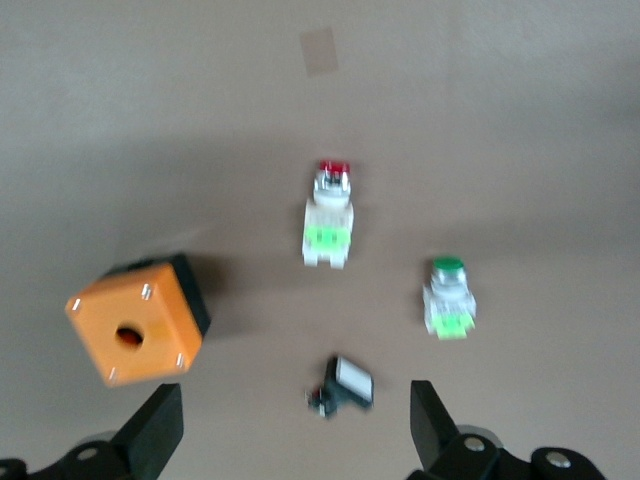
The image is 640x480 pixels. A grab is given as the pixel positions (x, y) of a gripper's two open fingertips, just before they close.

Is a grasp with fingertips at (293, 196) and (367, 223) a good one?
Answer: Yes

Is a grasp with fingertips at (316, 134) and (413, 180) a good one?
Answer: No

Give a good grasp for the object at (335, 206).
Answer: [[292, 208], [365, 215]]

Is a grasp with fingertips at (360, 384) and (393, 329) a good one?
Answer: No

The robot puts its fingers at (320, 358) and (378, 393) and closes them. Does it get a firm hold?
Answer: Yes

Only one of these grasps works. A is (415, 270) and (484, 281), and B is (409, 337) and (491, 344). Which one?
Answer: A

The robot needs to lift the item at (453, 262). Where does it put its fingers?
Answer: [[411, 292], [482, 290]]

